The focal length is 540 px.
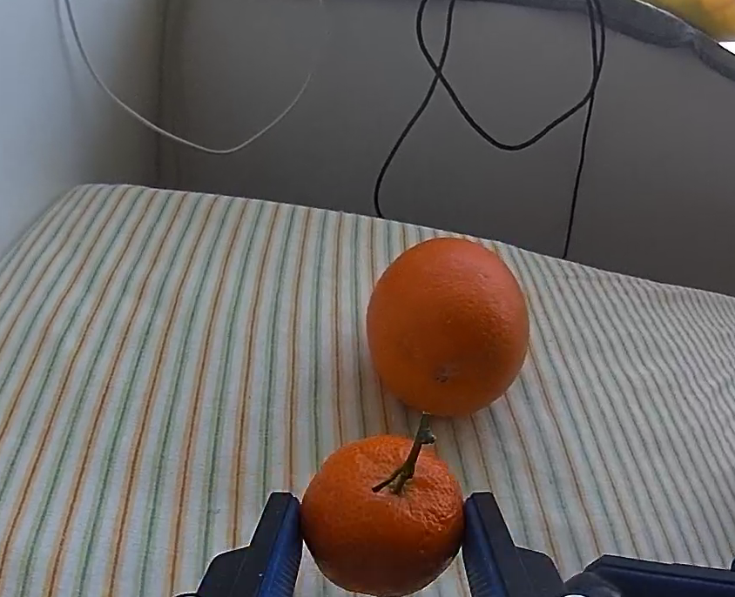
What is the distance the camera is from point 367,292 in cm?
26.2

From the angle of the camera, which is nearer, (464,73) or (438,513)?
(438,513)

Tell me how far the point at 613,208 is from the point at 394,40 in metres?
0.285

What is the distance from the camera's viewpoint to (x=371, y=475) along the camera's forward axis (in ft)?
0.355

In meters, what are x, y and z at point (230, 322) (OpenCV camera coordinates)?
(-0.059, 0.009, 0.226)

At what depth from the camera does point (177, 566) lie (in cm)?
13.8

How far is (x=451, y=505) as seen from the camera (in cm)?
10.8

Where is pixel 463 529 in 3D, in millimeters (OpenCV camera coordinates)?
(21, 50, 108)

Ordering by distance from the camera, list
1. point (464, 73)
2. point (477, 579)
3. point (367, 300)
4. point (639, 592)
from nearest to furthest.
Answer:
point (477, 579) < point (639, 592) < point (367, 300) < point (464, 73)

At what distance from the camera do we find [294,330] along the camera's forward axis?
0.230m

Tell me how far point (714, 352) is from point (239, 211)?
12.04 inches

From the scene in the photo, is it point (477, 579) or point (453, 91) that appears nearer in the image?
point (477, 579)

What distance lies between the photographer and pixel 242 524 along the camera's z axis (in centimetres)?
15.4

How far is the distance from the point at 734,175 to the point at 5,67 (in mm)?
651

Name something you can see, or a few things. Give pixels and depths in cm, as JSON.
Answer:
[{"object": "stemmed mandarin", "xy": [381, 526], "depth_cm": 10.1}, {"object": "striped cloth", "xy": [45, 401], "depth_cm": 17.3}]

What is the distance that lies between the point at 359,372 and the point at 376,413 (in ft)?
0.071

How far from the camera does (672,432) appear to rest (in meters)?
0.225

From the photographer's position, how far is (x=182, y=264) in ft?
0.825
